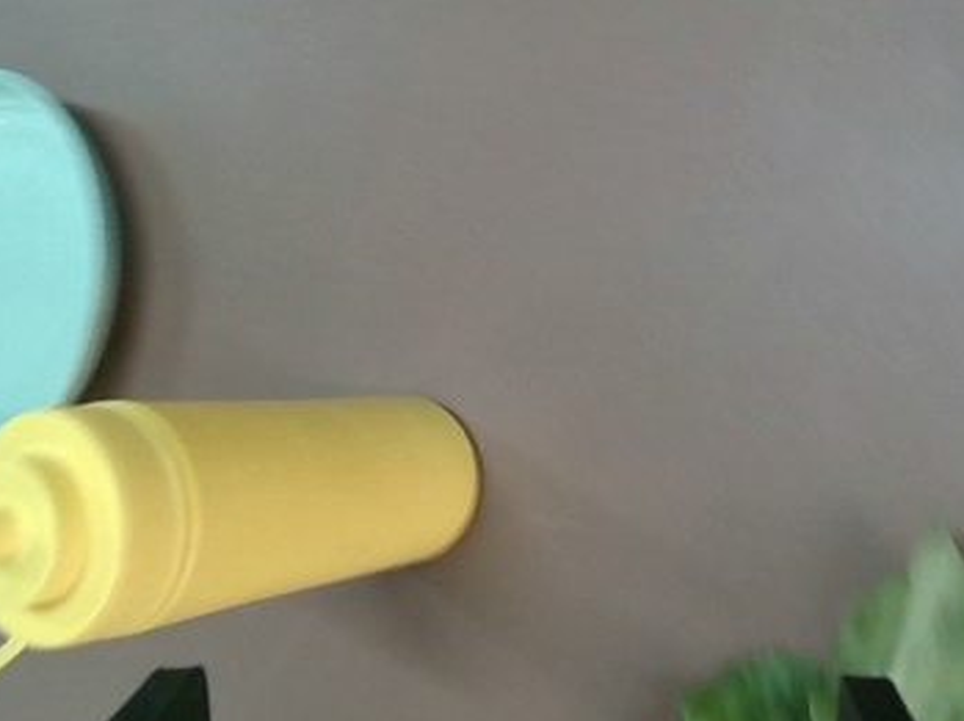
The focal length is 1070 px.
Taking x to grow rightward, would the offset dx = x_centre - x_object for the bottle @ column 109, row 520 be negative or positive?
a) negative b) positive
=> b)
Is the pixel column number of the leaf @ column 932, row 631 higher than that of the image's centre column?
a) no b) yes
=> b)
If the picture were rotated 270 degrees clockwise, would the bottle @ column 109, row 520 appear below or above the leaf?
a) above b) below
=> b)
